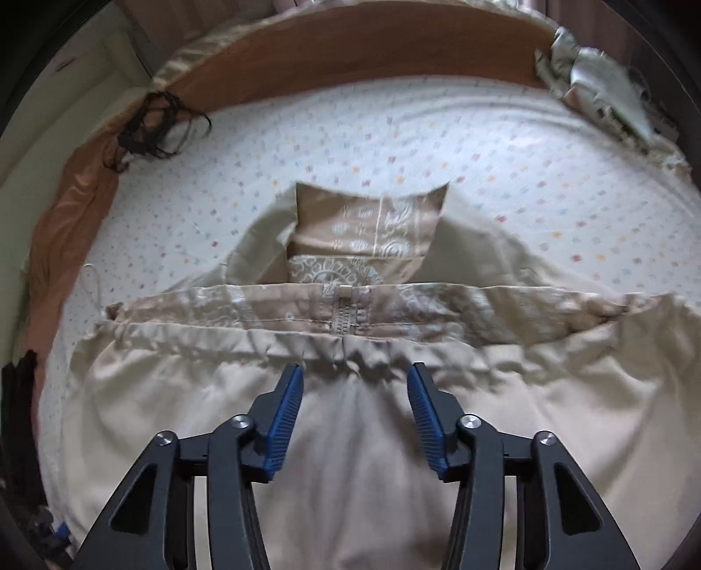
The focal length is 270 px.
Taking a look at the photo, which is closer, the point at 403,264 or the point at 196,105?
the point at 403,264

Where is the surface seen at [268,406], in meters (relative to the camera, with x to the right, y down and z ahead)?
(-0.030, 0.037, 0.088)

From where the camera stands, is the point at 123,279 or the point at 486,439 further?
the point at 123,279

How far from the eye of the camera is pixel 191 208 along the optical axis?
0.885 feet

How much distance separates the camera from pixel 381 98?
11.77 inches

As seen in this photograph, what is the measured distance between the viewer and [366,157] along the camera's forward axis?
0.769 ft

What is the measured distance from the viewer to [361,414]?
134 mm

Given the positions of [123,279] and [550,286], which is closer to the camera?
[550,286]

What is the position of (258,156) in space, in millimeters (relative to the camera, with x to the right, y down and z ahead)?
(-117, -177, 283)

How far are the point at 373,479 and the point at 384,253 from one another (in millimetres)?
139

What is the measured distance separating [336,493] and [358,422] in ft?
0.140

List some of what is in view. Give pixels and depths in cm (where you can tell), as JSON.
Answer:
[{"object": "orange-brown cover", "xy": [351, 48]}, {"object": "zipper", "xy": [346, 318], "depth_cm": 15.8}, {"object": "patterned tan panel", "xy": [373, 228], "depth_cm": 19.3}, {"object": "beige garment", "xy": [373, 439], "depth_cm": 12.6}, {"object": "white dotted sheet", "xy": [394, 132], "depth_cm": 24.9}]

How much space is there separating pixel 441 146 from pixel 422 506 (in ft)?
0.939

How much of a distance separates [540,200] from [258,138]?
35.2cm

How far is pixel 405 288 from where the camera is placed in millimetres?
157

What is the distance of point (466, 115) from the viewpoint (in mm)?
250

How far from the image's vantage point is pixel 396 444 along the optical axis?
0.395 feet

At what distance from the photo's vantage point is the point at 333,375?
14.5 cm
